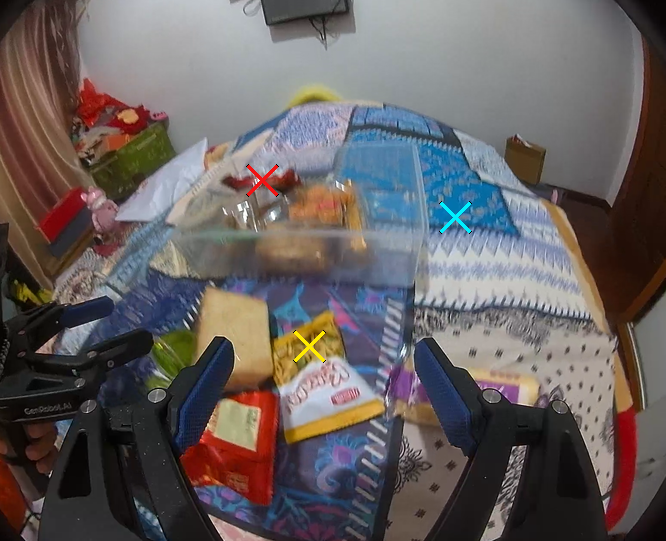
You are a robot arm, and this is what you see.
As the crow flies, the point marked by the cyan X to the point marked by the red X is 9.2 inches.
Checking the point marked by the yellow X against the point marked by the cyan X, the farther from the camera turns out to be the point marked by the cyan X.
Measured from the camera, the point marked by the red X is 11.3 inches away.
